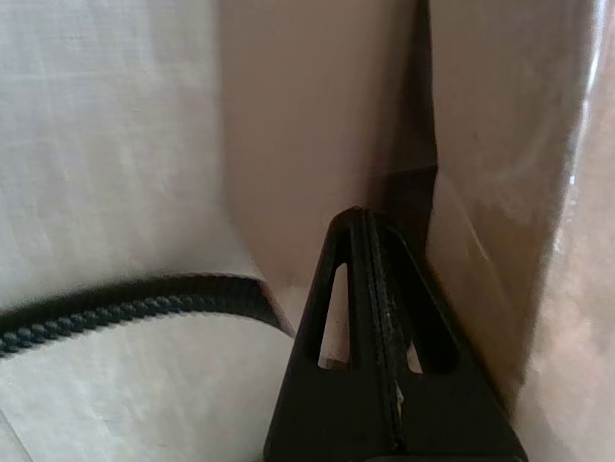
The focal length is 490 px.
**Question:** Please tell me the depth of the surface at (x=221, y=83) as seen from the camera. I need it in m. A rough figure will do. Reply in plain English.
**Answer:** From the lens, the surface at (x=221, y=83) is about 0.24 meters away.

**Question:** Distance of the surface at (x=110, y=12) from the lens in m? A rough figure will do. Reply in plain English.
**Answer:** As far as I can tell, the surface at (x=110, y=12) is 0.21 meters from the camera.

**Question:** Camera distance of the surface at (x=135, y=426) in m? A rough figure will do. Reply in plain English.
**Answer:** Relative to the camera, the surface at (x=135, y=426) sits at a depth of 0.34 meters.

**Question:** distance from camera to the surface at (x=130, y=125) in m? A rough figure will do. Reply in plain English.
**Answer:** The z-distance from the camera to the surface at (x=130, y=125) is 0.24 meters.

